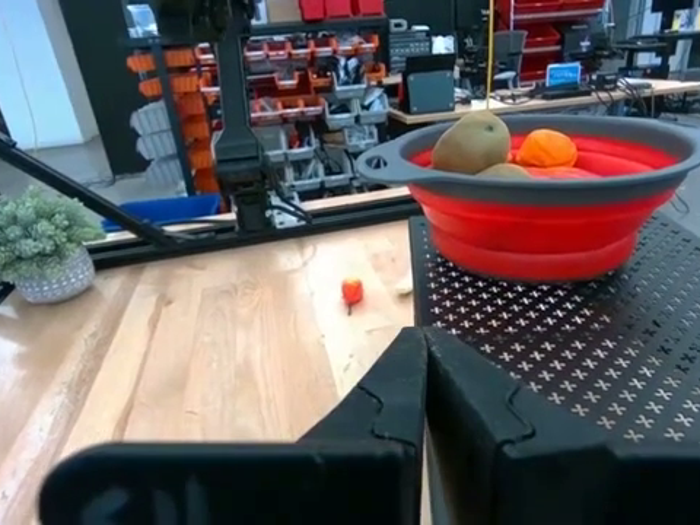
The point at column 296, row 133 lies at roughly 241.7 centimetres from the camera.
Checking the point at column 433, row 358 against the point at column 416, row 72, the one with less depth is the point at column 433, row 358.
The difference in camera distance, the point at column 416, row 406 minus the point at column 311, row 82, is -224.0 centimetres.
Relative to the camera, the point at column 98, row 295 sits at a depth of 67.3 centimetres.
